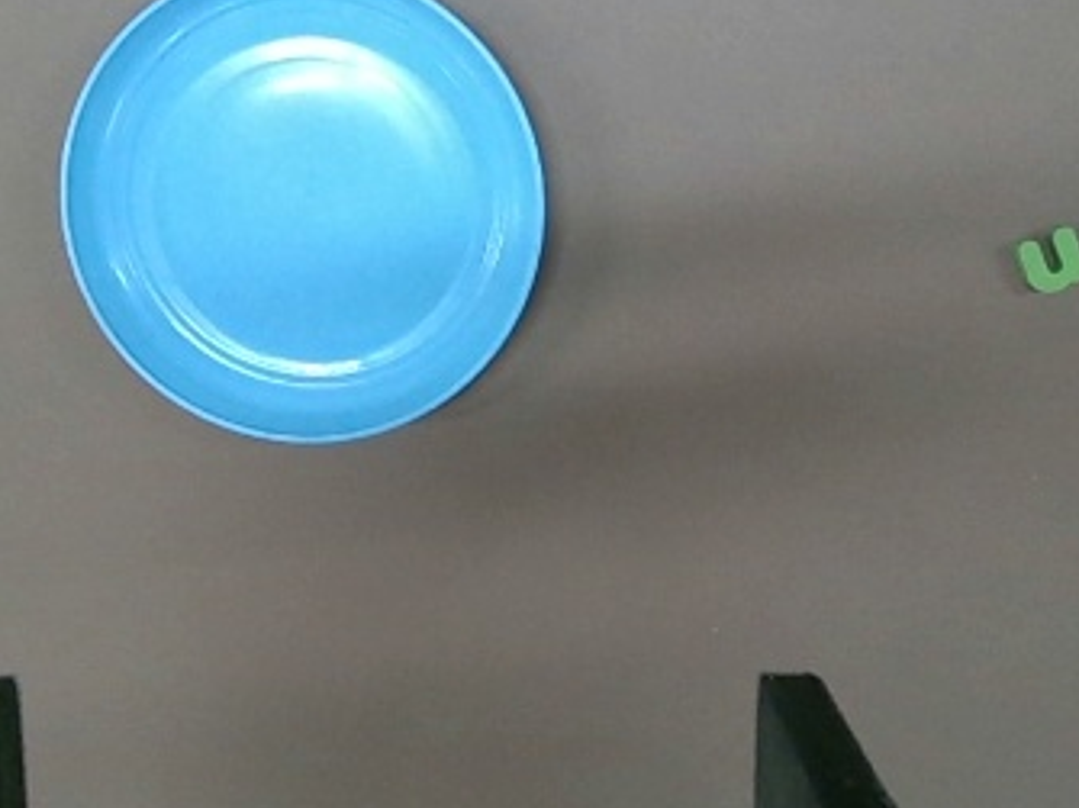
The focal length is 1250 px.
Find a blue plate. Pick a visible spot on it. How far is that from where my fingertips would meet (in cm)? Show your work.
Where the fingertips would meet: at (392, 701), depth ≈ 16.4 cm
Blue plate: at (307, 204), depth ≈ 52.4 cm
Forward = object depth - fingertip depth = 52.4 - 16.4 = 36.0 cm
Right of the fingertips ≈ -5.8 cm
Down from the fingertips ≈ -7.3 cm
Distance = sqrt(forward^2 + right^2 + down^2) = sqrt(36.0^2 + (-5.8)^2 + (-7.3)^2) = 37.2 cm
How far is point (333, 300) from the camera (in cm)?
53.0
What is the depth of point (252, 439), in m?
0.55
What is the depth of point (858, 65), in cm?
49.8
